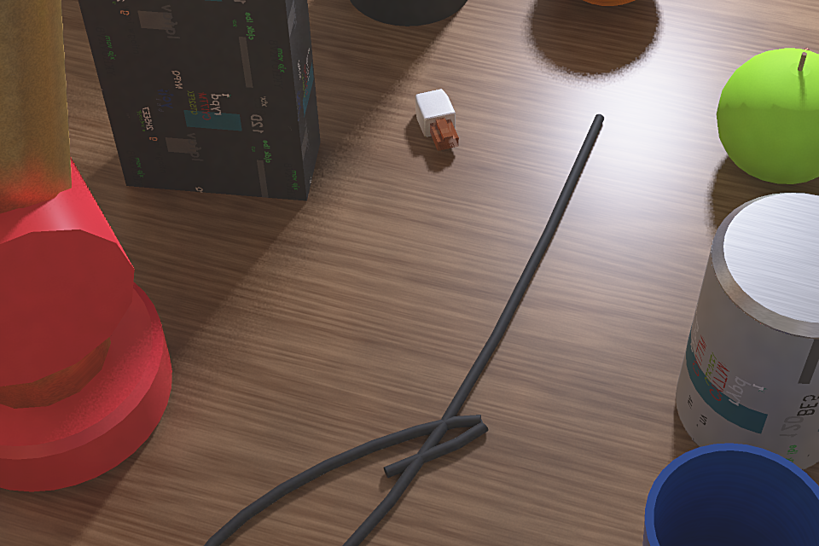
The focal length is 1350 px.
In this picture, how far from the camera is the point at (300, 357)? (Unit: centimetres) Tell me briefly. Its depth is about 63.7 cm.
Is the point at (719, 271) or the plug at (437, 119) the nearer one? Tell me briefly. The point at (719, 271) sits closer.
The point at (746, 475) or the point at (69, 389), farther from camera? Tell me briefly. Looks like the point at (69, 389).
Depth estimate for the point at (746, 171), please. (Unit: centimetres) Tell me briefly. I'd estimate 68.9 cm.
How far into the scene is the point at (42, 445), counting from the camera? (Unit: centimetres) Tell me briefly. I'd estimate 56.8 cm.
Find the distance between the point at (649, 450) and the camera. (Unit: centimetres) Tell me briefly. It's 60.2 cm away.
